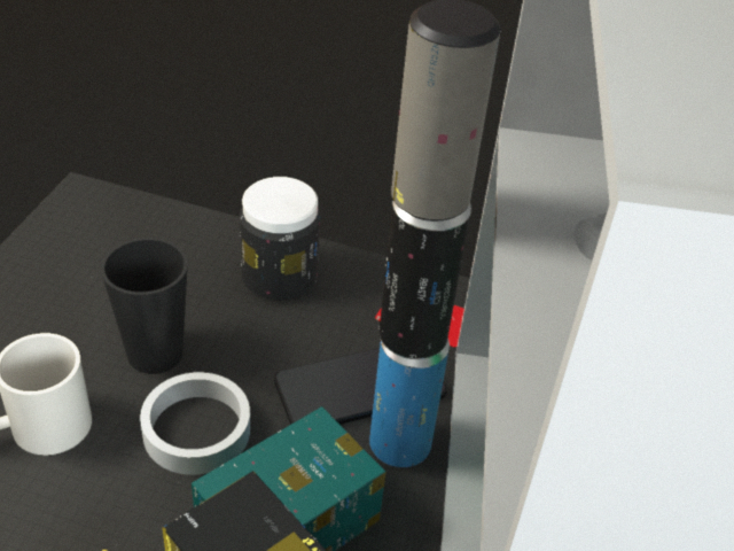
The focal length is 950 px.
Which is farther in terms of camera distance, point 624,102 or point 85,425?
point 85,425

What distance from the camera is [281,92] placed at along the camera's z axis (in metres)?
2.804

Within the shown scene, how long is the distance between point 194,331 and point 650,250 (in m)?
0.695

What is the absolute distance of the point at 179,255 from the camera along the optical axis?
0.826 m

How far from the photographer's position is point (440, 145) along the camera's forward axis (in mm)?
580

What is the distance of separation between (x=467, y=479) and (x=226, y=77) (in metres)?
2.247

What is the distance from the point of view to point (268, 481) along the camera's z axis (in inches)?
27.84

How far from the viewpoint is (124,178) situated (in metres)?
2.452

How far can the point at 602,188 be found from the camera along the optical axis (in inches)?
26.68

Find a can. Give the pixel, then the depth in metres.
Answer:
(406,406), 0.748 metres

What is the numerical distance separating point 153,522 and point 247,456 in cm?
10.1

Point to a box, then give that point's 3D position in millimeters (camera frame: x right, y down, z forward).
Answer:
(311, 478), at (-42, 151, 712)

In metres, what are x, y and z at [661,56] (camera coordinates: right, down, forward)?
(0.094, -0.070, 0.306)

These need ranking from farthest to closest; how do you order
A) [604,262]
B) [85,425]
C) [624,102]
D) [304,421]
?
[85,425] → [304,421] → [624,102] → [604,262]

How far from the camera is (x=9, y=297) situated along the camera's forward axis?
3.026ft

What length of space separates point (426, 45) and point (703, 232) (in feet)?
1.049

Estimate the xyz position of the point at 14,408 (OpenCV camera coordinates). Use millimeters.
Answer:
(-280, 105, 755)

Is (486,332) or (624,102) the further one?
(486,332)

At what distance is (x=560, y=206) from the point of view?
2.164 ft

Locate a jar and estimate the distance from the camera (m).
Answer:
[280, 238], 0.886 m
